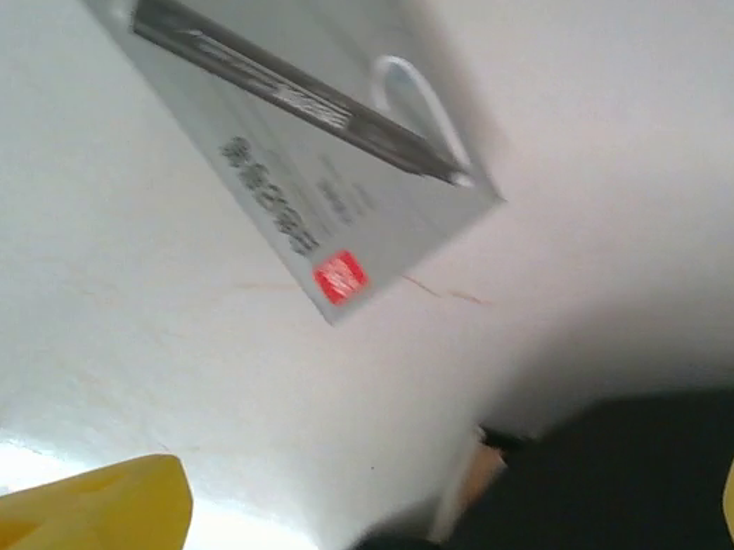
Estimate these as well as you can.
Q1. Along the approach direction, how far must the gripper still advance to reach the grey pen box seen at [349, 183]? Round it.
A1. 0.12 m or so.

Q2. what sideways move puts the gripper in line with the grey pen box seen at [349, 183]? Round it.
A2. Best guess: 0.04 m to the left.

